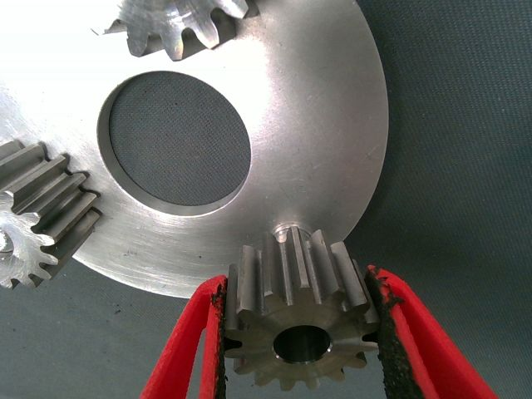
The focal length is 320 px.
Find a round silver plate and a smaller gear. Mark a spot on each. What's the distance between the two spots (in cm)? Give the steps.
Round silver plate: pixel (300, 75), depth ≈ 9.2 cm
Smaller gear: pixel (48, 216), depth ≈ 9.5 cm
Offset in the image plane ≈ 8.6 cm
Depth offset = 9.5 − 9.2 = 0.3 cm
Total distance = √(offset in the image plane² + depth offset²) = √(8.6² + 0.3²) = 8.6 cm
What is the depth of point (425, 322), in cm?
7.0
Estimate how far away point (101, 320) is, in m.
0.151
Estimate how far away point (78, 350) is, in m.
0.163
